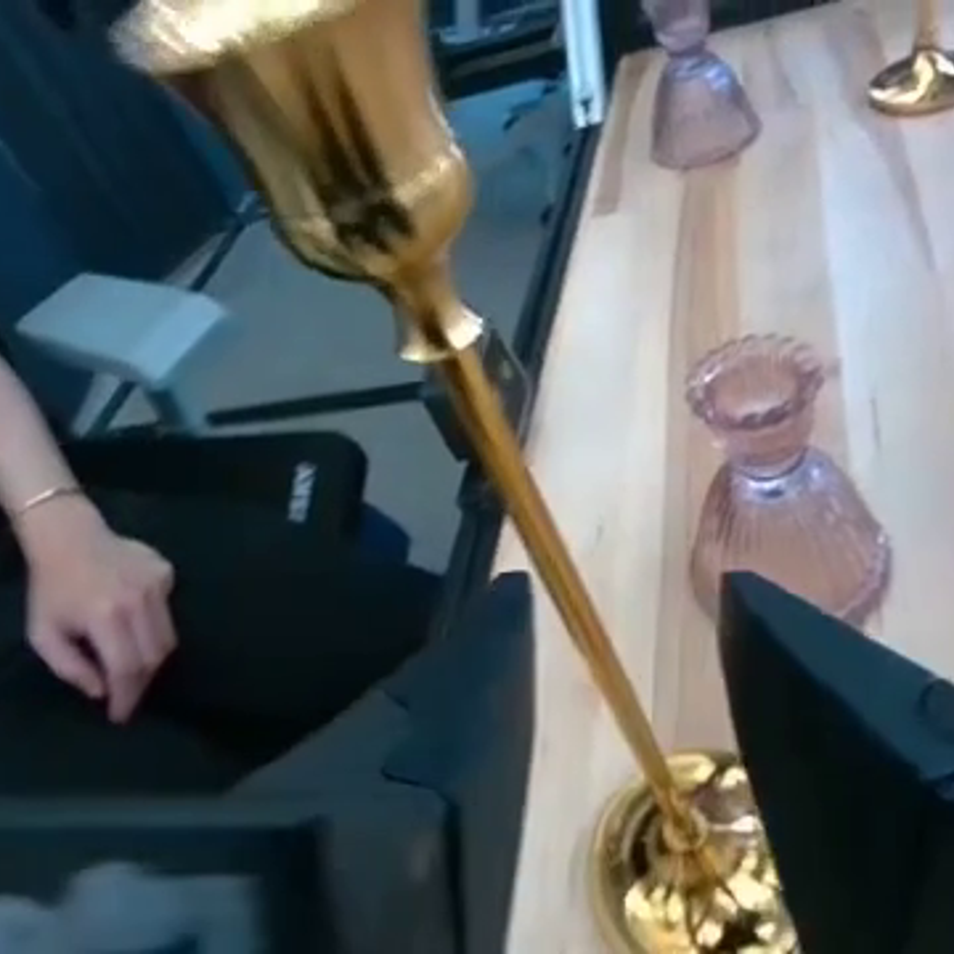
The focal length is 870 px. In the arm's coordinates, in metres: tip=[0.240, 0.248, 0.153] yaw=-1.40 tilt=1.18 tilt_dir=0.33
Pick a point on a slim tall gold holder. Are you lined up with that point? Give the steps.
Slim tall gold holder: pixel (306, 70)
Going straight down, the gripper lands: below the picture
Error right in the picture ≈ -0.009 m
Error up in the picture ≈ 0.015 m
Picture right, in the arm's axes = (cos(yaw), sin(yaw)) = (cos(-1.40), sin(-1.40)) = (0.170, -0.985)
Picture up, in the arm's axes = (-sin(yaw), cos(yaw)) = (0.985, 0.170)
Move = error right × picture right + error up × picture up = -0.009 × (0.170, -0.985) + 0.015 × (0.985, 0.170) = (0.013, 0.011) m
Target = tip + move = (0.240, 0.248) + (0.013, 0.011) = (0.253, 0.259) m
Length of the move = √(0.013² + 0.011²) = 0.017 m
Lined up (within 0.02 m)? 0.017 < 0.02, so yes
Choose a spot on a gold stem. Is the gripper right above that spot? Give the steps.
Gold stem: pixel (470, 388)
Going straight down, the gripper lands: below the picture
Error right in the picture ≈ -0.015 m
Error up in the picture ≈ 0.024 m
Picture right, in the arm's axes = (cos(yaw), sin(yaw)) = (cos(-1.40), sin(-1.40)) = (0.170, -0.985)
Picture up, in the arm's axes = (-sin(yaw), cos(yaw)) = (0.985, 0.170)
Move = error right × picture right + error up × picture up = -0.015 × (0.170, -0.985) + 0.024 × (0.985, 0.170) = (0.021, 0.019) m
Target = tip + move = (0.240, 0.248) + (0.021, 0.019) = (0.261, 0.267) m
Length of the move = √(0.021² + 0.019²) = 0.028 m
Lined up (within 0.02 m)? 0.028 ≥ 0.02, so no
